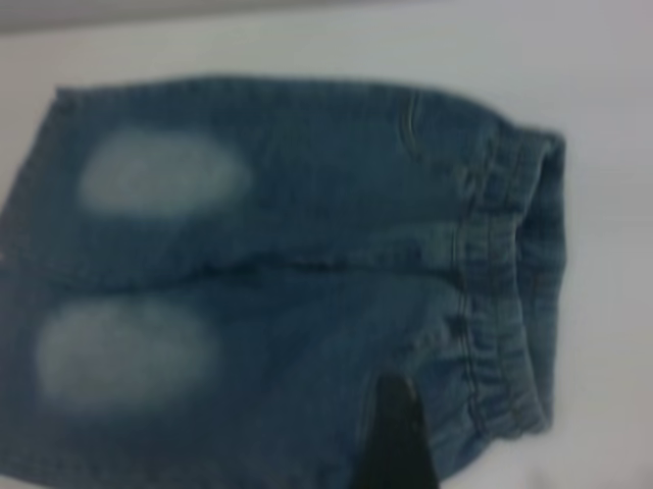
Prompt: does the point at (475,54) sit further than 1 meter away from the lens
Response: No

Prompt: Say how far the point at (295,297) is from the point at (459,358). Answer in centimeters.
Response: 13.3 centimeters

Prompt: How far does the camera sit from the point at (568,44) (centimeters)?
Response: 53.3 centimeters

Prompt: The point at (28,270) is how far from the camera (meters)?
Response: 0.571 meters

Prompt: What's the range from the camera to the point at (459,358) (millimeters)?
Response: 425 millimeters

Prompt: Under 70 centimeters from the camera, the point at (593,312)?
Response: Yes

